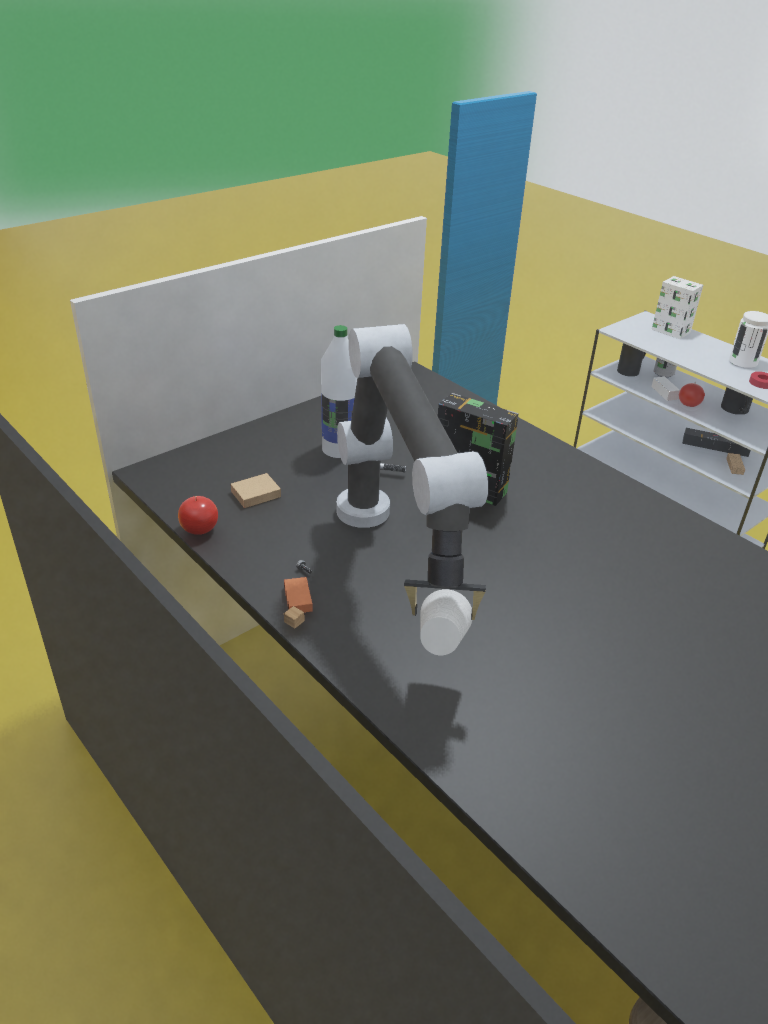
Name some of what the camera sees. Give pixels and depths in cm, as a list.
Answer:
- bottle (336,390): 187.5 cm
- box (482,437): 177.0 cm

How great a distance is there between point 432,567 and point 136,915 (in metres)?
1.095

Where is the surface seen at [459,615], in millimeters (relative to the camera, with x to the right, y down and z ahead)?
(120, 165, 1327)

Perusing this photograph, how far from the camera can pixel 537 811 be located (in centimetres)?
122.9

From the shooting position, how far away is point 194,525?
1685 mm

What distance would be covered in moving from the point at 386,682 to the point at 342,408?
720mm

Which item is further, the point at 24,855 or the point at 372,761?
the point at 372,761

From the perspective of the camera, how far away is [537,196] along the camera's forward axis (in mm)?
6267

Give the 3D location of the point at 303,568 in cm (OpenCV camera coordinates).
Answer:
(-15.8, 11.1, 163.8)

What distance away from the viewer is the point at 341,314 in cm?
213.7

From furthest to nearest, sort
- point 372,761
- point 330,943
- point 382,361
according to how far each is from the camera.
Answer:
1. point 372,761
2. point 382,361
3. point 330,943

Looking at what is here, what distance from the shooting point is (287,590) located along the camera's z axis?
156.9 centimetres

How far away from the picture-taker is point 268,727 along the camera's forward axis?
1.027m

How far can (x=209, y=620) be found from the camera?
2.356 m

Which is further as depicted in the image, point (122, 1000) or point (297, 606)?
point (122, 1000)

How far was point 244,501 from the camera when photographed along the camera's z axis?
1.797 m

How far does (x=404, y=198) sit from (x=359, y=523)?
4940 mm

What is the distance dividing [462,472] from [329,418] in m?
0.719
